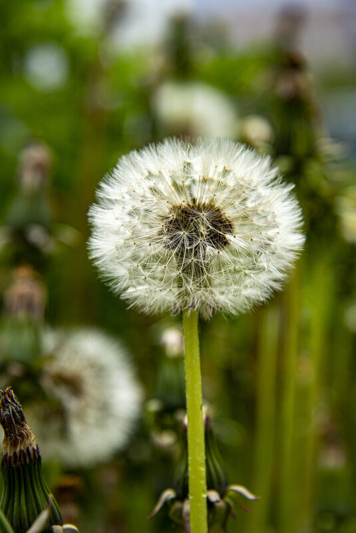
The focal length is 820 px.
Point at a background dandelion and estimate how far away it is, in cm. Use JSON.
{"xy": [84, 397], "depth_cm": 25.6}
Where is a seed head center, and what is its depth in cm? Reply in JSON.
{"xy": [195, 227], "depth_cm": 16.9}
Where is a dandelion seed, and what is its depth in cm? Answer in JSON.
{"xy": [194, 227], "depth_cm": 16.9}
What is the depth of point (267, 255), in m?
0.173
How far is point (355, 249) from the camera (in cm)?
28.4
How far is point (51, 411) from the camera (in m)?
0.240
